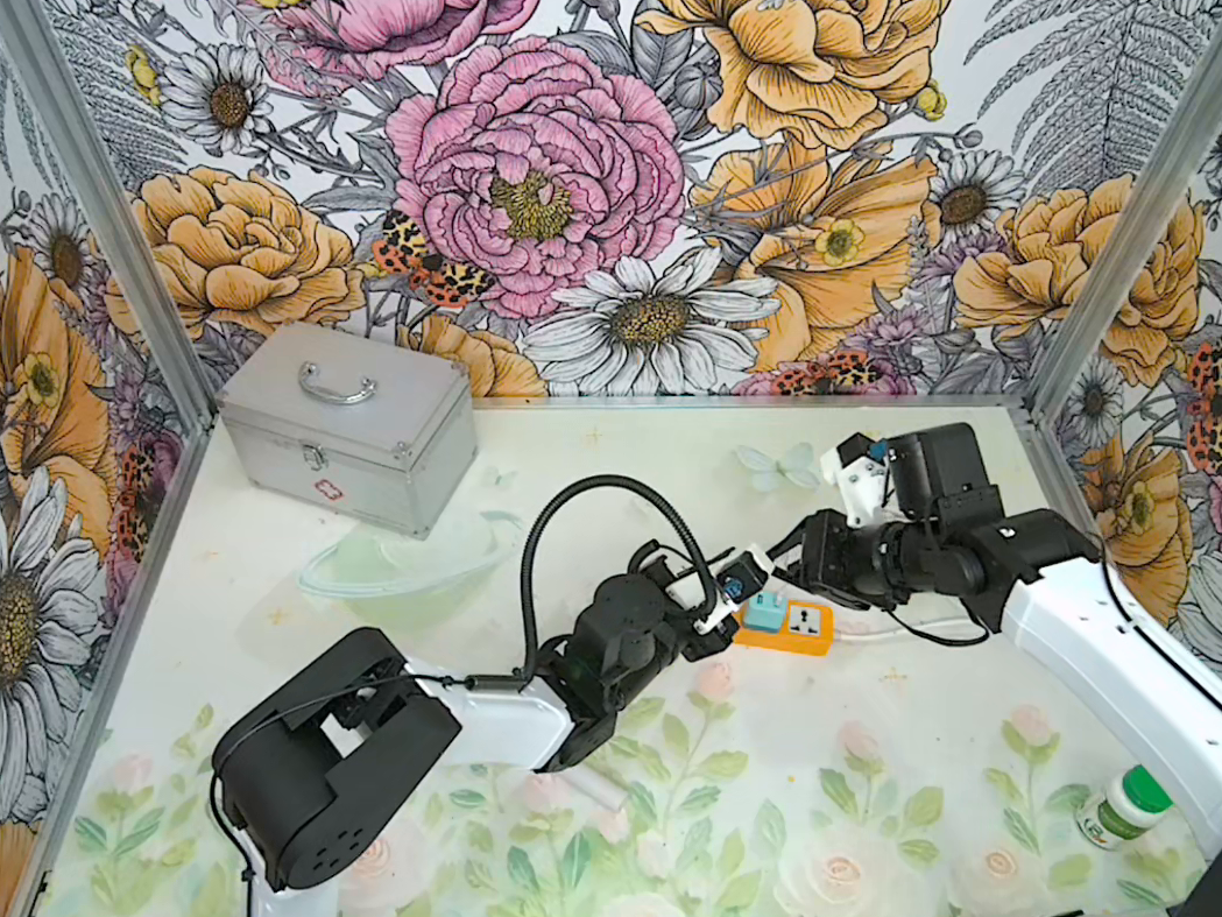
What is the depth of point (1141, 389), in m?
1.07
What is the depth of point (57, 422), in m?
0.94
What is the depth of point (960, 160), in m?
1.00
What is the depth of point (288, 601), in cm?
104.0
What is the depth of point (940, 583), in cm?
62.2
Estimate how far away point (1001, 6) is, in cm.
87.5
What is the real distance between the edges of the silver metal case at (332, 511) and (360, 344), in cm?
20.6
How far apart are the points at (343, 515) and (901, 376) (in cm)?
79.3
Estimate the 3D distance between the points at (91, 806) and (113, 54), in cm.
76.2
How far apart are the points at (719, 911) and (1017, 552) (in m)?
0.46
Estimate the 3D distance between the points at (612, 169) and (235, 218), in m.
0.45
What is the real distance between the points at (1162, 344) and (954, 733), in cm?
52.0
